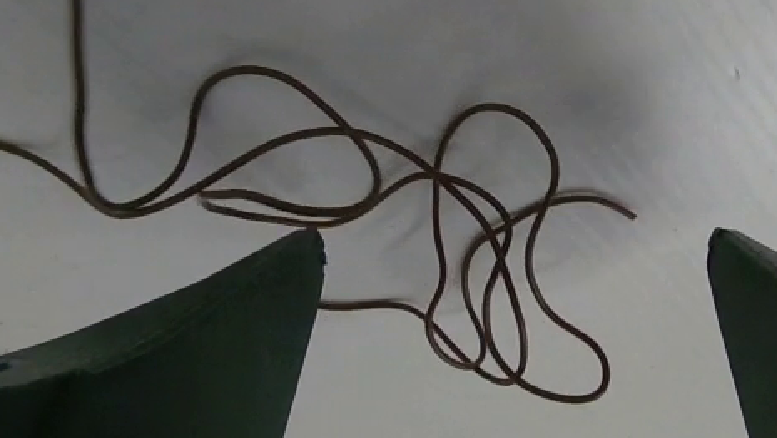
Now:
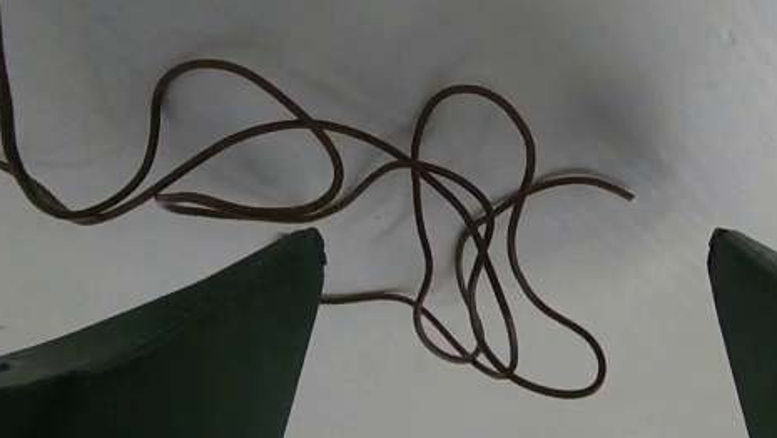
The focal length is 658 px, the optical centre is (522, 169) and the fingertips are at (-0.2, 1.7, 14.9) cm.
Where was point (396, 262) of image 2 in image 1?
[405, 269]
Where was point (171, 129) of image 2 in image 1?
[208, 131]
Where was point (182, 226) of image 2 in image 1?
[210, 225]
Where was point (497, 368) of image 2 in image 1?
[504, 373]
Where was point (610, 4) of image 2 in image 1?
[632, 36]
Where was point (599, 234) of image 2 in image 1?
[602, 250]
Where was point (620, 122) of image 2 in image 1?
[630, 146]
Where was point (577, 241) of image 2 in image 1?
[583, 255]
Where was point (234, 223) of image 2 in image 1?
[257, 224]
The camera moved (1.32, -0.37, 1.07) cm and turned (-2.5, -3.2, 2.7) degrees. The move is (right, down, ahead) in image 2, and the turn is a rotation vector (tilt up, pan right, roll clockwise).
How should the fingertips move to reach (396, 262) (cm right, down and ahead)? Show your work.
Match in image 1: (405, 269)
Lens distortion: small
Corrected for the turn = (405, 269) rotated by (2.5, 3.2, -2.7) degrees = (447, 244)
Shift in x = 447 - 396 = 51 px
Pixels from centre = 447 - 522 = -75 px
Depth = (focal length * move right - pixels from centre * move ahead) / shift = (658 * 1.32 - (-75) * 1.07) / 51 = (868.56 - (-80.25)) / 51 = 948.81 / 51 = 18.6 cm
Right of the camera = (x - centre x) * depth / focal length = (396 - 522) * 18.6 / 658 = -3.6 cm
Down from the camera = (y - centre y) * depth / focal length = (262 - 169) * 18.6 / 658 = 2.6 cm
Offset = (right, down, depth) - fingertips = (-3.6, 2.6, 18.6) - (-0.2, 1.7, 14.9) = (-3.4, 0.9, 3.7) cm
Between the fingers? no
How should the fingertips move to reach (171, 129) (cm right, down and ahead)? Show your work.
Match in image 1: (208, 131)
Lens distortion: small
Corrected for the turn = (208, 131) rotated by (2.5, 3.2, -2.7) degrees = (249, 117)
Shift in x = 249 - 171 = 78 px
Pixels from centre = 249 - 522 = -273 px
Depth = (focal length * move right - pixels from centre * move ahead) / shift = (658 * 1.32 - (-273) * 1.07) / 78 = (868.56 - (-292.11)) / 78 = 1160.67 / 78 = 14.9 cm
Right of the camera = (x - centre x) * depth / focal length = (171 - 522) * 14.9 / 658 = -7.9 cm
Down from the camera = (y - centre y) * depth / focal length = (129 - 169) * 14.9 / 658 = -0.9 cm
Offset = (right, down, depth) - fingertips = (-7.9, -0.9, 14.9) - (-0.2, 1.7, 14.9) = (-7.7, -2.6, 0.0) cm
Between the fingers? no
